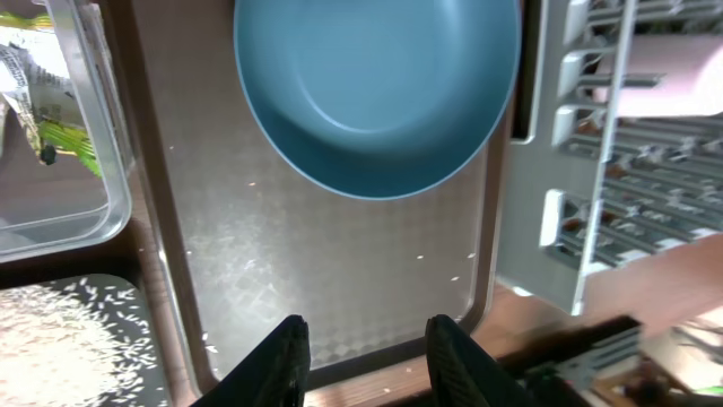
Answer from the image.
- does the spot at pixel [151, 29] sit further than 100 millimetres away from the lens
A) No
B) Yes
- B) Yes
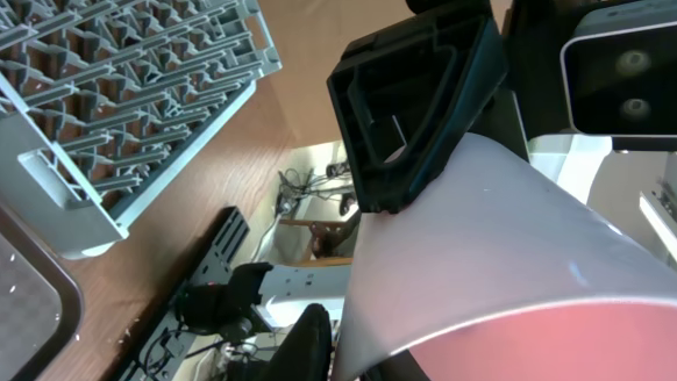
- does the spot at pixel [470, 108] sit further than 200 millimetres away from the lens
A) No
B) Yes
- A) No
